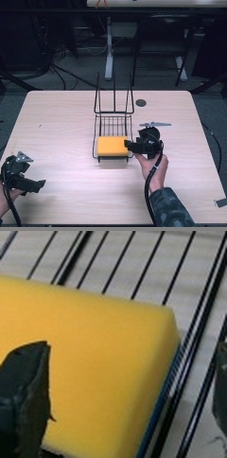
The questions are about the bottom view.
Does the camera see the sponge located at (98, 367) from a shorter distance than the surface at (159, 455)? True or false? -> true
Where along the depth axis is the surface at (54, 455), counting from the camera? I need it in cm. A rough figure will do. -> Roughly 17 cm.
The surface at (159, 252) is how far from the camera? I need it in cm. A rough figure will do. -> Approximately 26 cm.
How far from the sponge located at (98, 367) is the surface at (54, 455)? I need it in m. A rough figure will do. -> Around 0.04 m.
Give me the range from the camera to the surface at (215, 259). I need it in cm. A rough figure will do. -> About 24 cm from the camera.
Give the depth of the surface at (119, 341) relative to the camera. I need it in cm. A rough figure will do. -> Maybe 16 cm.
